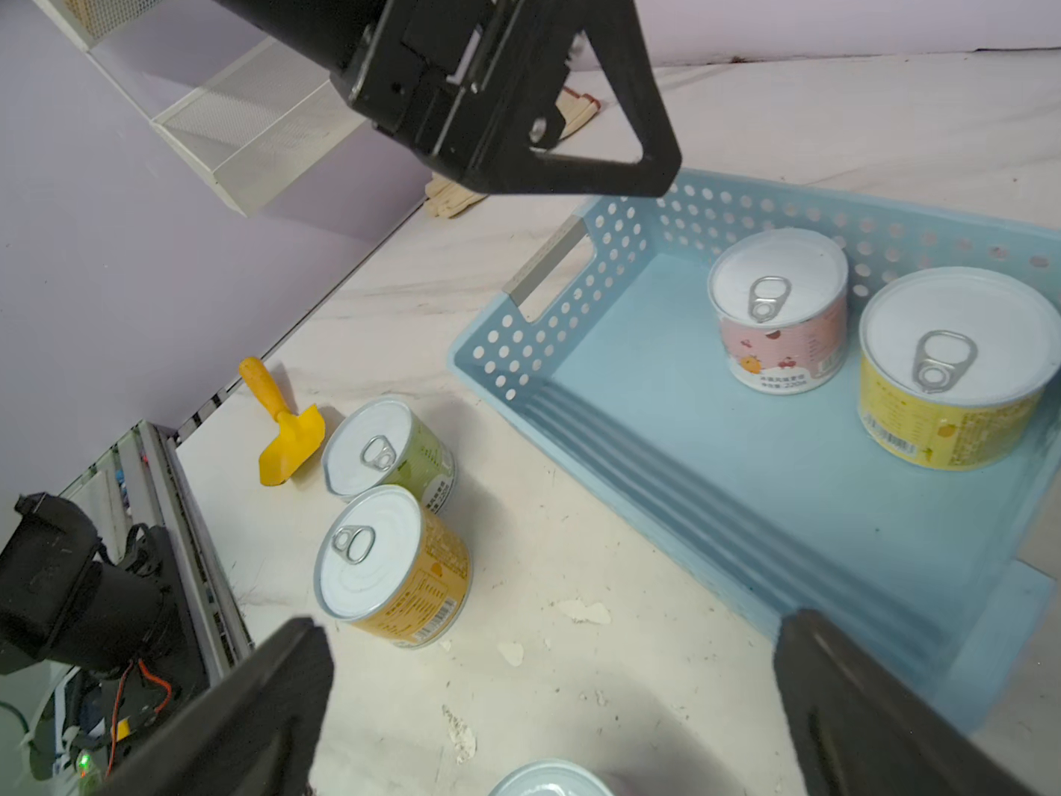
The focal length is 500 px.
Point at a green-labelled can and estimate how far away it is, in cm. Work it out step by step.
Pixel: (384, 448)
Opposite edges: (329, 440), (453, 462)
Size in pixels = √((453 − 329)² + (462 − 440)²) = 126 px
True size ≈ 9.2 cm
Distance = focal length × true size ÷ size in pixels = 500 × 9.2 ÷ 126 = 36.5 cm
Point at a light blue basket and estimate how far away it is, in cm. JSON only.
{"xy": [758, 483], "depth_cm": 29.2}
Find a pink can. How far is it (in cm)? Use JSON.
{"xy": [782, 274], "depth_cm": 29.7}
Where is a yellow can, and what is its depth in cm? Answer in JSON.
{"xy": [961, 333], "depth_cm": 23.4}
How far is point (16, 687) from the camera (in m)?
0.43
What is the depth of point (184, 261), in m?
0.61
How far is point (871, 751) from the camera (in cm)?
6.9
